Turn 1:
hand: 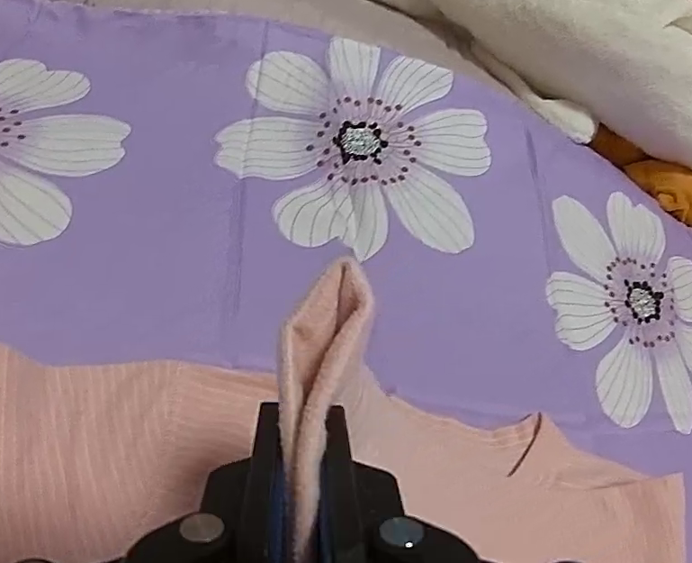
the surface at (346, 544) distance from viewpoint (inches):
2.9
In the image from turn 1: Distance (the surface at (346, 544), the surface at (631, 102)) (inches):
24.4
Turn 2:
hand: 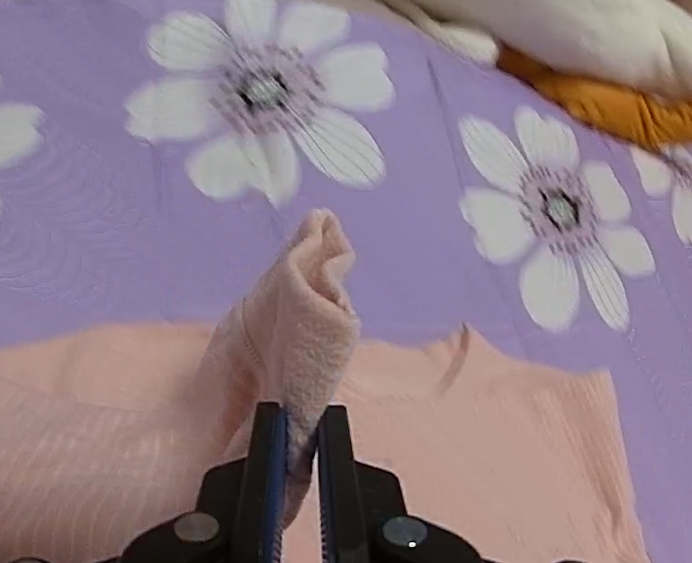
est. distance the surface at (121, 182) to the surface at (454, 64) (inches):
14.5
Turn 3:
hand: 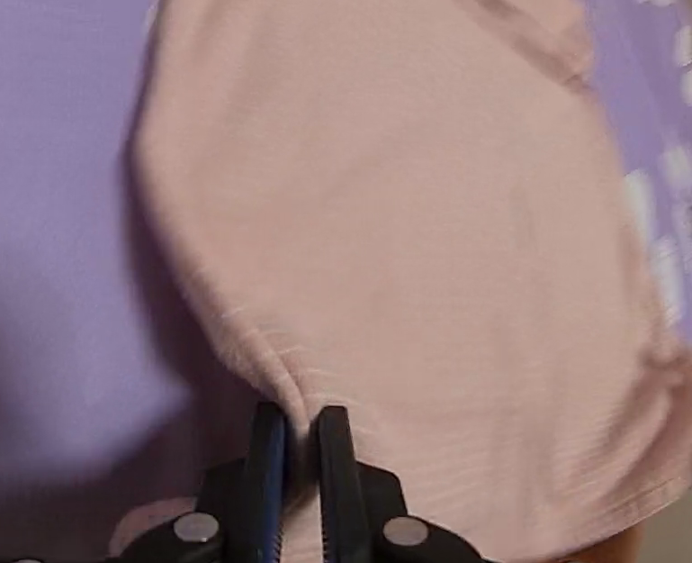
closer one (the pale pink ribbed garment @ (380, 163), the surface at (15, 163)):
surface at (15, 163)
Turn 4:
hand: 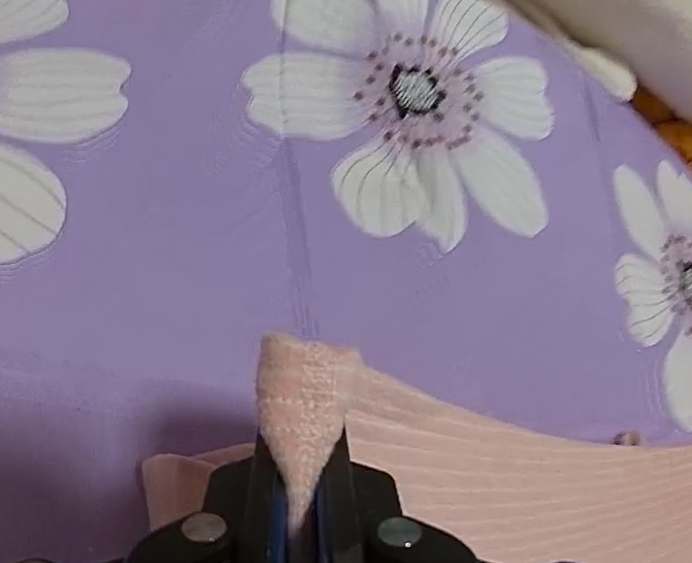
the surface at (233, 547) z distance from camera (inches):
2.9
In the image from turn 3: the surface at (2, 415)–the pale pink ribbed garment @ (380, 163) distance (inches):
6.1
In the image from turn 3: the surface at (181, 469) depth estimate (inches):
5.2
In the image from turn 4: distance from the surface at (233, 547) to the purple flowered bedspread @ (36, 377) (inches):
4.7
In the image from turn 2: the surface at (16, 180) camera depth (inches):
12.4
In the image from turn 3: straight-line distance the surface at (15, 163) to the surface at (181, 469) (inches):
3.5
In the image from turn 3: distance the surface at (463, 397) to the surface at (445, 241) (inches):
2.4
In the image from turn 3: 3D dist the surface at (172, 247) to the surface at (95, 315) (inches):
1.0
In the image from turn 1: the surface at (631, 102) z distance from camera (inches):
21.4
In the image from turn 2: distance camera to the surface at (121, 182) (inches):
13.8
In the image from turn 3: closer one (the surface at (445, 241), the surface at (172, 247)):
surface at (172, 247)
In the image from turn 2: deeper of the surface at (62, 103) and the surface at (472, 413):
surface at (62, 103)
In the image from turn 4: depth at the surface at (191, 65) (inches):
11.6
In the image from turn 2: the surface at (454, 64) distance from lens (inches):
21.4
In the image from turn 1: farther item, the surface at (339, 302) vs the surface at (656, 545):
surface at (656, 545)
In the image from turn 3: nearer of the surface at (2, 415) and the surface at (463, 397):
surface at (2, 415)
